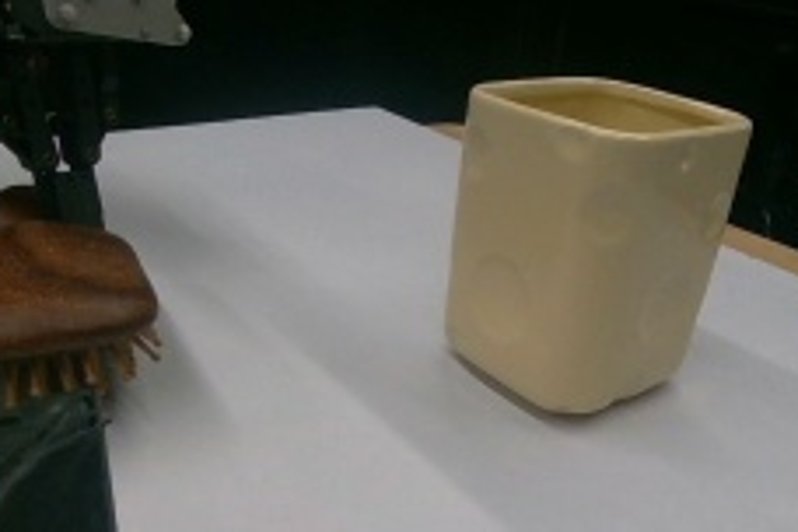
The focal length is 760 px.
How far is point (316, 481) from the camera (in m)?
0.253
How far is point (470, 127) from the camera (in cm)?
27.5
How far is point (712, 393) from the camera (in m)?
0.319
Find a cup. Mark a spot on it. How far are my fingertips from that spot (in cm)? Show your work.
Where the fingertips would meet: at (475, 408), depth ≈ 11.2 cm
Cup: at (603, 159), depth ≈ 23.5 cm
Ahead = object depth − fingertip depth = 23.5 − 11.2 = 12.3 cm
Right of the fingertips ≈ 4.9 cm
Down from the fingertips ≈ -7.0 cm
Distance = √(ahead² + right² + down²) = √(12.3² + 4.9² + (-7.0)²) = 15.0 cm
